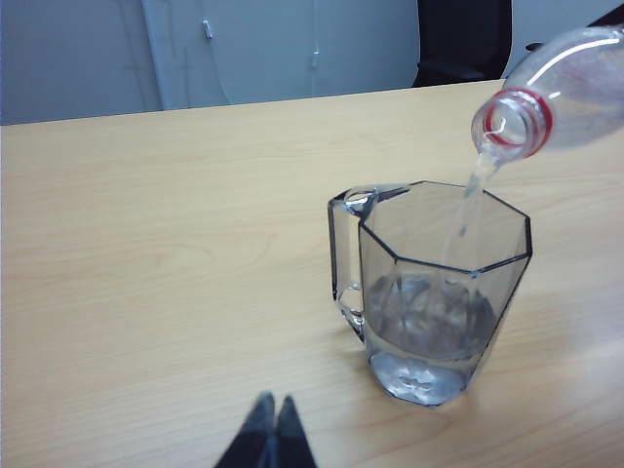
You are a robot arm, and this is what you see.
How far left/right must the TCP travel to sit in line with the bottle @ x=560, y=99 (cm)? right by 11.1
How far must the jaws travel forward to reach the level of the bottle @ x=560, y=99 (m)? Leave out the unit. 0.132
